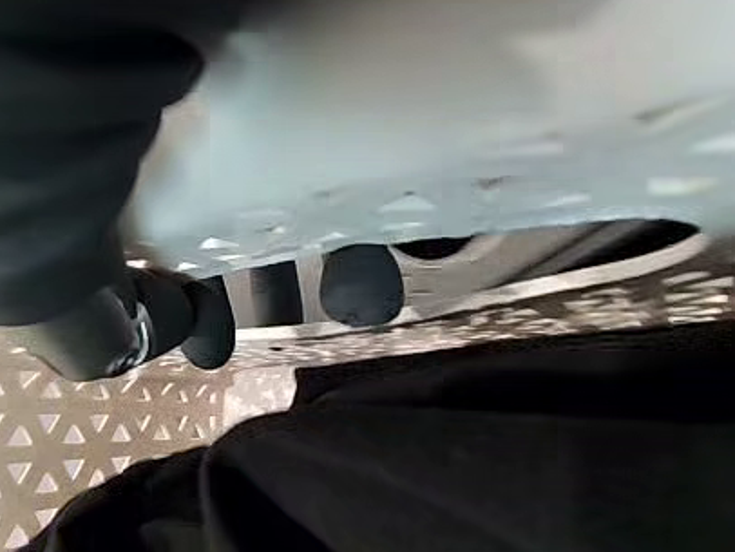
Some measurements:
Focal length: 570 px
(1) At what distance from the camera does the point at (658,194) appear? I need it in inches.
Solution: ~3.1in.
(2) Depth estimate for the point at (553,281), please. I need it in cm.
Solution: ~10.4cm.
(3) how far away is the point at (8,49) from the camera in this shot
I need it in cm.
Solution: ~5.1cm.
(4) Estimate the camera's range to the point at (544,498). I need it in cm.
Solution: ~7.8cm.
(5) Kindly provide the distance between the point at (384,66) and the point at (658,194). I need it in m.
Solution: ~0.039m.
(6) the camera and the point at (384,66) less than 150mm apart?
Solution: Yep.
